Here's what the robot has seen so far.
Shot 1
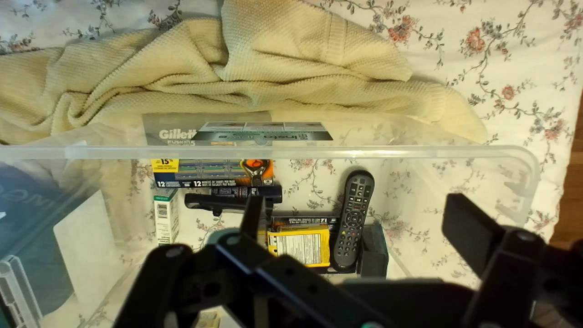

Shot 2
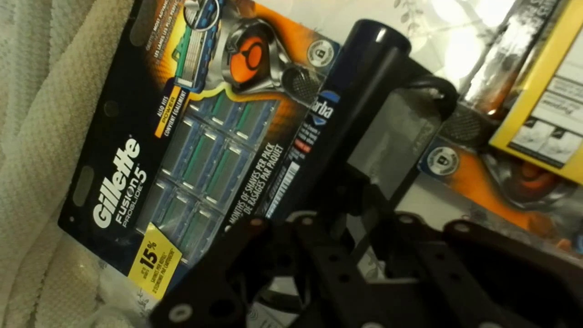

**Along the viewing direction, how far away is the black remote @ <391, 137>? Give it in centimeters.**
16.8 centimeters.

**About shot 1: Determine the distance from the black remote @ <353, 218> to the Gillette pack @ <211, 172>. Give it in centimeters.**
25.7 centimeters.

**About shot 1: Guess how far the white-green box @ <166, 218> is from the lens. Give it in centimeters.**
58.0 centimeters.

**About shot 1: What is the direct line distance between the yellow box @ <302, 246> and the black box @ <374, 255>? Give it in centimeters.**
12.5 centimeters.

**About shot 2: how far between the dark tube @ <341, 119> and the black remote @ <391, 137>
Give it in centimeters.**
2.8 centimeters.

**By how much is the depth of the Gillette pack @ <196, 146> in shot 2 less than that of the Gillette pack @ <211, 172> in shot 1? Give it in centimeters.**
35.9 centimeters.

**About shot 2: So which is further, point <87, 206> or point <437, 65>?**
Point <87, 206>.

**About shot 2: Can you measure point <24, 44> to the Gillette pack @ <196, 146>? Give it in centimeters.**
12.1 centimeters.

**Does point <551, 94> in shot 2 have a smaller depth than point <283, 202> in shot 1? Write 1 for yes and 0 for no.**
1

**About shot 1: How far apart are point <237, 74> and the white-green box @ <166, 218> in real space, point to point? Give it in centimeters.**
28.7 centimeters.

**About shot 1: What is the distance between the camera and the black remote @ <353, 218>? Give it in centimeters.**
58.3 centimeters.

